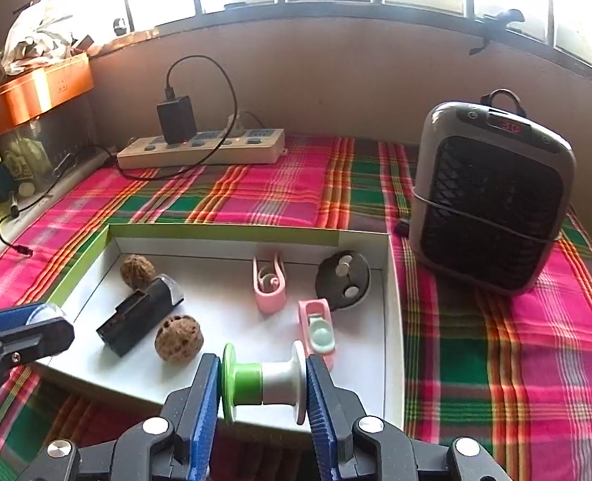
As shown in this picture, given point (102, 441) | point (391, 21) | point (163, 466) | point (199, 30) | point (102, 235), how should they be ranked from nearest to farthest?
point (163, 466), point (102, 441), point (102, 235), point (391, 21), point (199, 30)

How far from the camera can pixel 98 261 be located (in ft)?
0.810

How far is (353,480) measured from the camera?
0.190 ft

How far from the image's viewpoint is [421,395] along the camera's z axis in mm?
168

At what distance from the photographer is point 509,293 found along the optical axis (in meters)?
0.212

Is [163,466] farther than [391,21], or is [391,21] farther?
[391,21]

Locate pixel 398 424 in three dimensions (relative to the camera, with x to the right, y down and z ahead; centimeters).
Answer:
(4.9, 8.1, 12.6)

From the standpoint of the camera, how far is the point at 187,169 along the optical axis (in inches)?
16.16

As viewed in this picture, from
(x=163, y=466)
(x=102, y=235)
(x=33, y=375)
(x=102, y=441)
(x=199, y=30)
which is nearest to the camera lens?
(x=163, y=466)

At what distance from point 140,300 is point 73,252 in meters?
0.163

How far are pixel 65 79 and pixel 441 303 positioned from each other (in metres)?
0.616

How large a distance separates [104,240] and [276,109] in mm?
348

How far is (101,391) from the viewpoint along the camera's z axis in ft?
0.466

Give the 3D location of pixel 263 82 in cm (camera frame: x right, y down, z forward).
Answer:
(-4.4, -25.1, 47.3)

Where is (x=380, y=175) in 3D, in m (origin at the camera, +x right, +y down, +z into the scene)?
(0.106, -0.082, 0.392)

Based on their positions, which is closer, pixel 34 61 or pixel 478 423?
pixel 478 423

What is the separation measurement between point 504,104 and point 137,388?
56.6cm

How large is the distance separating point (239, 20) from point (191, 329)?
18.25 inches

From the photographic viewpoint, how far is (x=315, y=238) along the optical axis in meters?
0.241

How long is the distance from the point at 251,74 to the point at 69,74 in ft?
1.042

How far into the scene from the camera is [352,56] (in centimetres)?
42.3

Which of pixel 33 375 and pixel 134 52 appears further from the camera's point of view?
pixel 134 52

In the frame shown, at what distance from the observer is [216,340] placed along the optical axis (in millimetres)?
203
